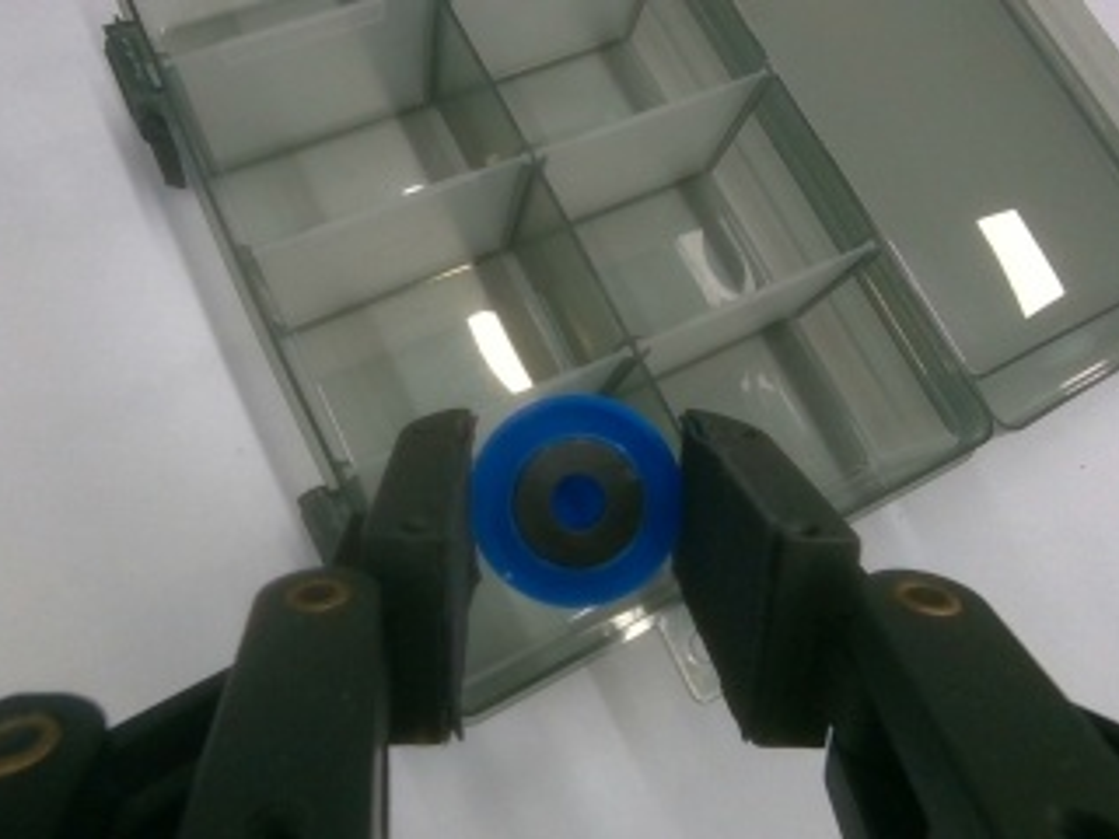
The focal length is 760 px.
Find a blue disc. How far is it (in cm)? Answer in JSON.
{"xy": [571, 417], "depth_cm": 8.8}
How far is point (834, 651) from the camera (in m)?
0.07
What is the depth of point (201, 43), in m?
0.21
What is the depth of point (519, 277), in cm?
19.9
